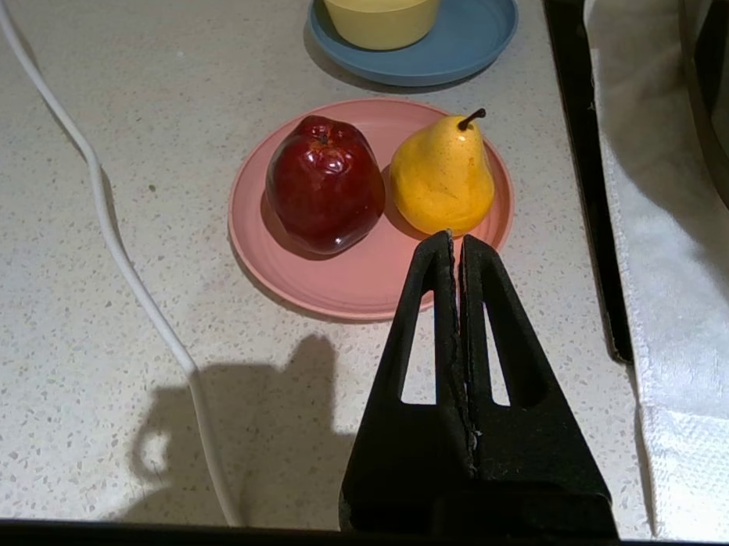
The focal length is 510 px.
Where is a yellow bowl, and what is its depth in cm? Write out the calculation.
Pixel: (383, 16)
Opposite edges: (331, 18), (435, 18)
Size in the image = 435 - 331 = 104 px
True size ≈ 9.4 cm
Depth = focal length * true size / size in the image = 510 * 9.4 / 104 = 46.1 cm
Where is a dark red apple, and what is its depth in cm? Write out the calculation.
Pixel: (324, 175)
Opposite edges: (291, 132), (361, 238)
Size in the image = sqrt((361 - 291)^2 + (238 - 132)^2) = 127 px
True size ≈ 7.4 cm
Depth = focal length * true size / size in the image = 510 * 7.4 / 127 = 29.7 cm
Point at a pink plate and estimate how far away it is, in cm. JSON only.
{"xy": [345, 286], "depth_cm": 32.3}
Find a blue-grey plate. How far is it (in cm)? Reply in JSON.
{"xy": [470, 34], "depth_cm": 47.7}
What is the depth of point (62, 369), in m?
0.294
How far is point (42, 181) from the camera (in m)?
0.368
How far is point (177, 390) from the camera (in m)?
0.289
